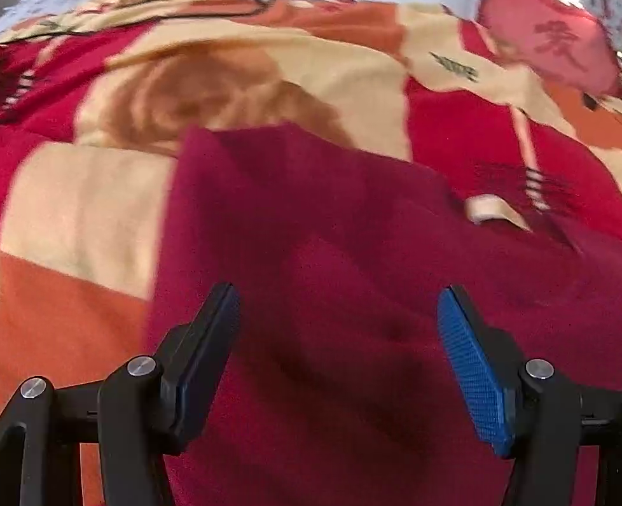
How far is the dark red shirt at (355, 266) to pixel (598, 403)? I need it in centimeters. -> 11.4
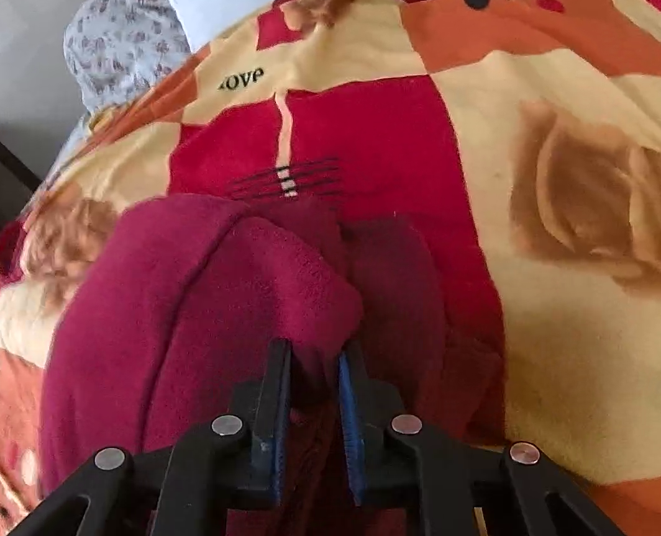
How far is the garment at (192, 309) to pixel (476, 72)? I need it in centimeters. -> 25.1
